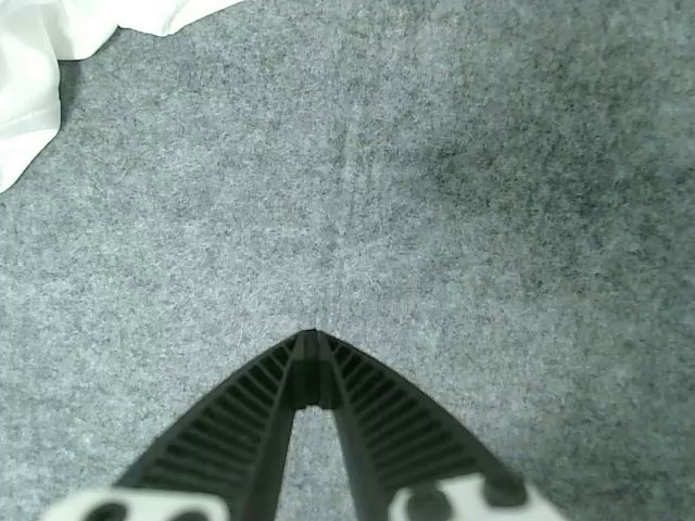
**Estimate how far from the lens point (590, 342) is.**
About 20.2 cm from the camera.

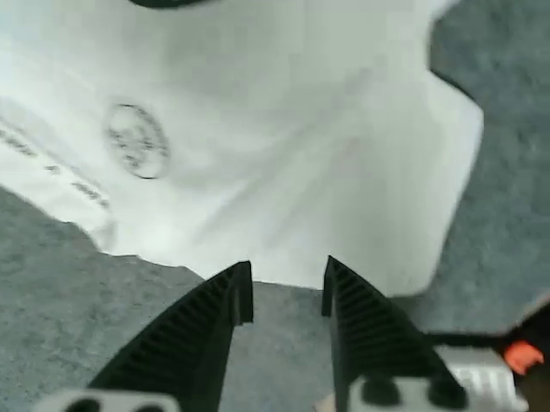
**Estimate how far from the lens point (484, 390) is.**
About 24.1 cm from the camera.

